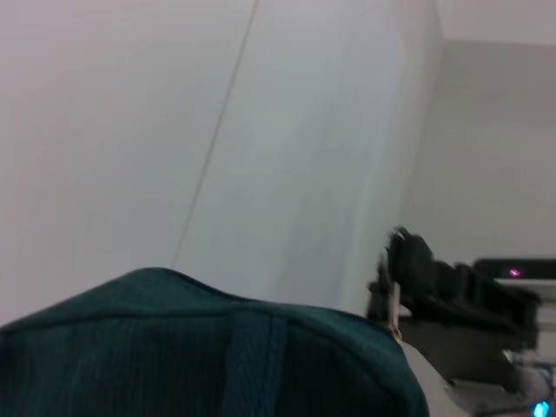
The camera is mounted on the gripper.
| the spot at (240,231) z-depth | 76.2 cm |
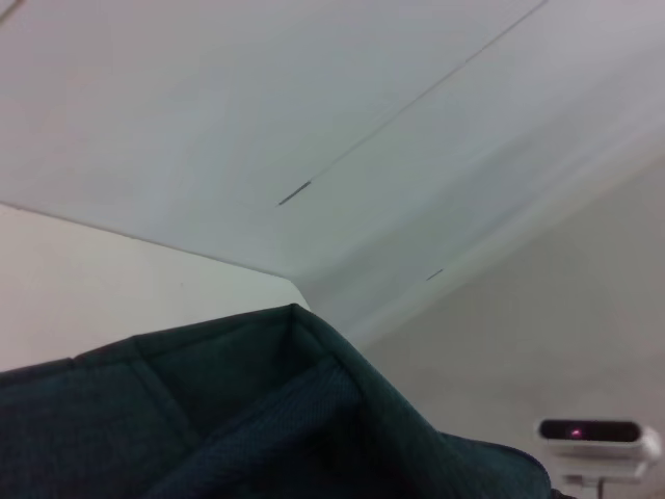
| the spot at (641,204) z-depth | 139.0 cm |
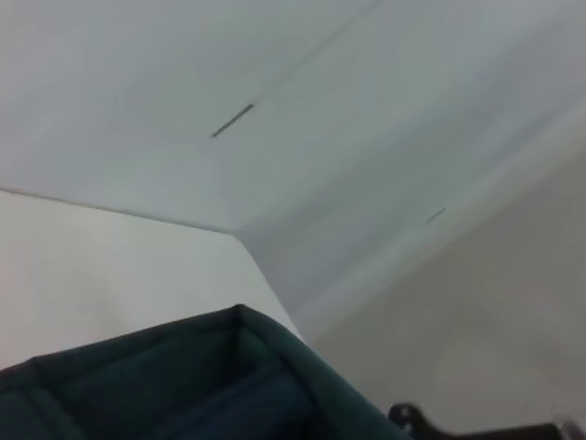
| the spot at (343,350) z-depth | 153.7 cm |
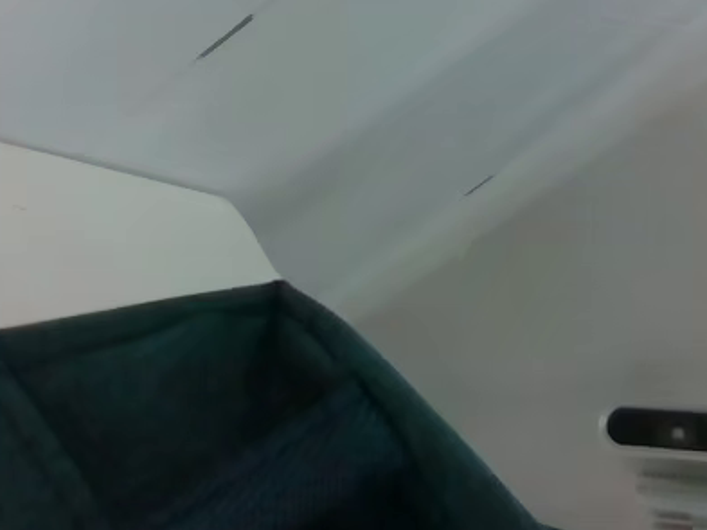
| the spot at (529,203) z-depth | 146.7 cm |
